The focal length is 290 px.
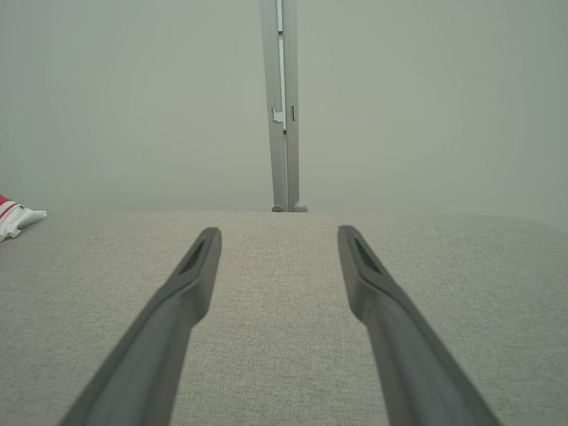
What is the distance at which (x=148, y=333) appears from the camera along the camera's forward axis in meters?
0.067

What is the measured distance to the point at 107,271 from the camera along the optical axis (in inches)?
13.39

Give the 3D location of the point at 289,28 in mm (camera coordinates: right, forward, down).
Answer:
(11, 614, -392)

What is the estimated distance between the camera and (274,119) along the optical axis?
0.670m

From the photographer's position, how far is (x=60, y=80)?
684mm

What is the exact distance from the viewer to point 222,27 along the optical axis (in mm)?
615

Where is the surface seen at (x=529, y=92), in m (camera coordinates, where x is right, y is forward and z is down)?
(0.488, 0.585, -0.240)

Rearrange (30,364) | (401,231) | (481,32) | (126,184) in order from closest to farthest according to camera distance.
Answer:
(30,364) < (401,231) < (481,32) < (126,184)

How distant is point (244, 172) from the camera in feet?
2.359

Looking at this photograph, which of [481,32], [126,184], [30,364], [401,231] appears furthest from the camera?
[126,184]

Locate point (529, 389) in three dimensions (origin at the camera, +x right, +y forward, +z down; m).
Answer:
(0.179, 0.213, 0.129)

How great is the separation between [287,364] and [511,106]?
0.677m

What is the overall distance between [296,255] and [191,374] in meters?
0.177

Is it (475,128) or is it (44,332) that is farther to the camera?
(475,128)

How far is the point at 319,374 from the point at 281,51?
24.76 inches

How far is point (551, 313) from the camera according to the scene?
0.903 feet

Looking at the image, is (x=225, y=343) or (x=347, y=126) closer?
(x=225, y=343)

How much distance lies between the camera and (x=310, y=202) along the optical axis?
0.727 m

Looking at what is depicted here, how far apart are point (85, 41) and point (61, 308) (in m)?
0.666

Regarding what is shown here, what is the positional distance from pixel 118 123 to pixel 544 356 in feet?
2.821

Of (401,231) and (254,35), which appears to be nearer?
(401,231)

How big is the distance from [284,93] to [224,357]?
57.3 cm

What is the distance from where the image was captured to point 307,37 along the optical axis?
2.008ft
